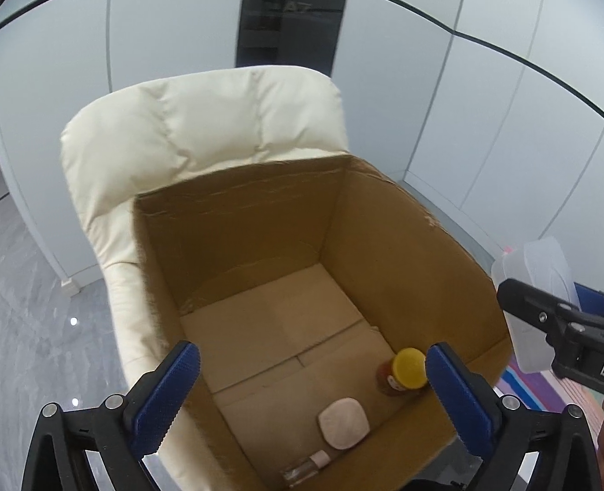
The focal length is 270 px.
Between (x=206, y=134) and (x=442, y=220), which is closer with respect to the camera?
(x=206, y=134)

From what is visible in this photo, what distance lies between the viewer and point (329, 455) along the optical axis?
0.845ft

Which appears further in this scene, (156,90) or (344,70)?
(344,70)

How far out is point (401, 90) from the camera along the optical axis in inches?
43.12

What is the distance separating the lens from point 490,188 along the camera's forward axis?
1.150 m

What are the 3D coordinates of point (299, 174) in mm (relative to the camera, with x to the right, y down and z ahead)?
(-4, -87, 326)

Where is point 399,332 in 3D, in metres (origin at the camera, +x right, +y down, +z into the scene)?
(0.141, 0.125, 0.359)

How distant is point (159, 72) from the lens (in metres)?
0.565

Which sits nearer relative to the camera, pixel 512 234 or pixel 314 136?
pixel 314 136

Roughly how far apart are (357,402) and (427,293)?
0.167 m

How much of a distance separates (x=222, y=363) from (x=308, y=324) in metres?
0.141

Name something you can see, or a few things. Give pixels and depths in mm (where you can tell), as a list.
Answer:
- cream armchair (190, 114): 372 mm
- frosted white square lid (546, 264)
- beige powder puff (343, 423): 282 mm
- yellow-capped bottle (404, 371): 297 mm
- open cardboard box (402, 251): 319 mm
- small clear vial (307, 466)

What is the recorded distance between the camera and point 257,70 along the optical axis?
415 mm

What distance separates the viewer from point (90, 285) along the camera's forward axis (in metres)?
0.827

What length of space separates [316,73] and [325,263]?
0.375 m

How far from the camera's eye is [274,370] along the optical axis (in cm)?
33.8

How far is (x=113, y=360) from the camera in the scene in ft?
2.148

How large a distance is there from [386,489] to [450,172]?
157.0 centimetres
